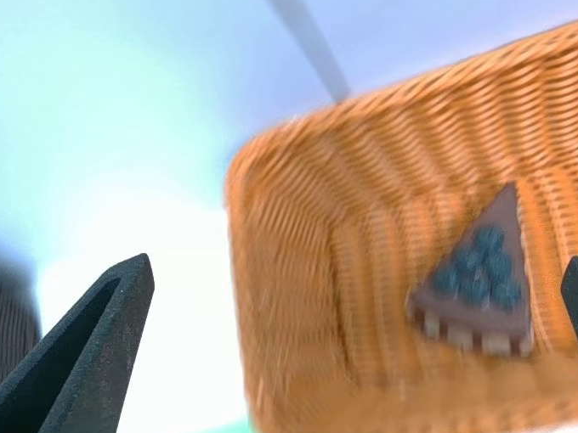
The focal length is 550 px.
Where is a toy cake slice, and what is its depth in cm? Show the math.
Location: (467, 306)
Opposite edges: (426, 277), (524, 268)
Apparent span = sqrt((524 - 426)**2 + (277 - 268)**2) = 98 px
Physical span ~ 5.8 cm
Distance from the camera = focal length * physical span / apparent span = 550 * 5.8 / 98 = 32.6 cm
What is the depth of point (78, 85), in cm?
29.3
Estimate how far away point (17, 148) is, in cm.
34.0
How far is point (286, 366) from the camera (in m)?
0.329
